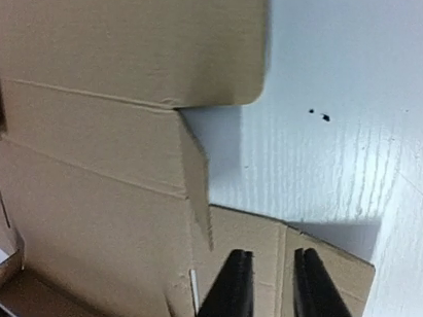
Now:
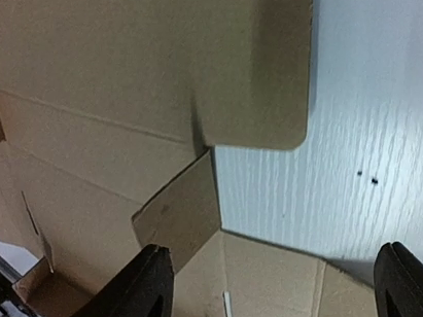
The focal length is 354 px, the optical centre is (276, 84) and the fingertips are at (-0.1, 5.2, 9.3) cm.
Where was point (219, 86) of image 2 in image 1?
[191, 51]
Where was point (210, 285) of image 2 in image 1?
[176, 263]
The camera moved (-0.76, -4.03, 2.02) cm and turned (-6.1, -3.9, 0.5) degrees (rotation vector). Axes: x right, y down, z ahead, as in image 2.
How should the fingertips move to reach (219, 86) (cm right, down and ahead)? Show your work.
Same point in image 1: (191, 51)
Lens distortion: small
Corrected for the turn = (191, 51) rotated by (6.1, 3.9, -0.5) degrees = (215, 14)
Disparity in y = 14 - 86 = -72 px
Pixels from centre = 14 - 84 = -70 px
Depth = (focal length × move down - pixels from centre × move ahead) / disparity = (354 × (-4.03) - (-70) × 2.02) / (-72) = (-1426.62 - (-141.4)) / (-72) = -1285.22 / (-72) = 17.9 cm
Right of the camera = (x - centre x) × depth / focal length = (219 - 276) × 17.9 / 354 = -2.9 cm
Down from the camera = (y - centre y) × depth / focal length = (86 - 84) × 17.9 / 354 = 0.1 cm
From the fingertips = (right, down, depth) - fingertips = (-2.9, 0.1, 17.9) - (-0.1, 5.2, 9.3) = (-2.8, -5.1, 8.6) cm
Between the fingers? no
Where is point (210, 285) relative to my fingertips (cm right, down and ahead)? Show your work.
Same point in image 1: (176, 263)
Lens distortion: too large to triangulate
Estimated depth ≈ 22.2 cm
Right of the camera ≈ -4.7 cm
Down from the camera ≈ 14.4 cm
From the fingertips = (right, down, depth) - fingertips = (-4.7, 14.4, 22.2) - (-0.1, 5.2, 9.3) = (-4.6, 9.2, 12.9) cm
Between the fingers? no
